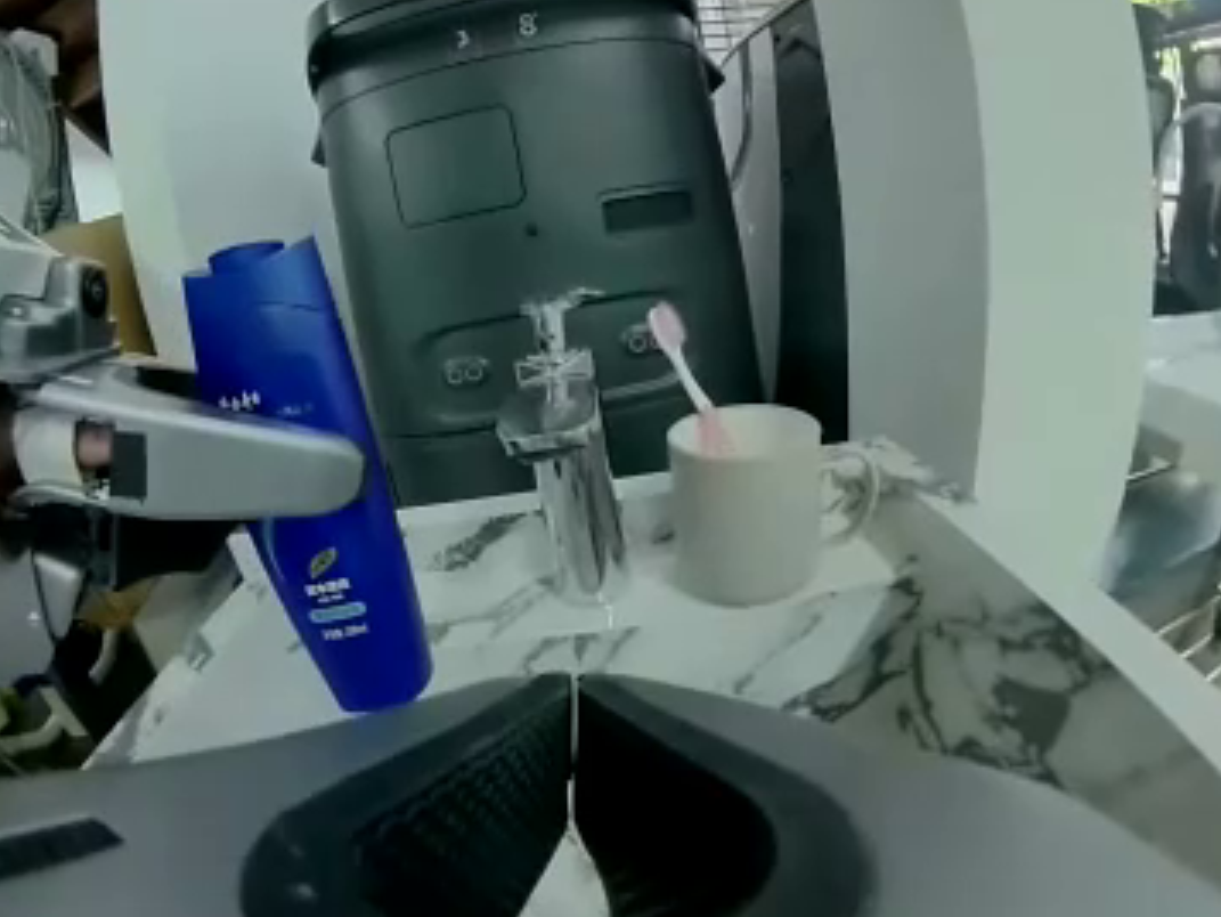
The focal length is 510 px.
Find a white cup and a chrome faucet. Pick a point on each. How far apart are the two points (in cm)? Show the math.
White cup: pixel (757, 497), depth: about 25.0 cm
Chrome faucet: pixel (566, 463), depth: about 27.7 cm
Offset in the image plane: about 9.8 cm
Depth offset = 27.7 - 25.0 = 2.7 cm
Straight-line distance = sqrt(offset in the image plane^2 + depth offset^2) = sqrt(9.8^2 + 2.7^2) = 10.2 cm
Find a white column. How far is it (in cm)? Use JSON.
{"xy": [918, 80], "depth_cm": 32.3}
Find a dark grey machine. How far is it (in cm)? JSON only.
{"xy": [507, 183], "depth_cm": 58.3}
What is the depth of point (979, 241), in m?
0.309
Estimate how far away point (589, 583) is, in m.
0.301
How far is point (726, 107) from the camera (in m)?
0.920
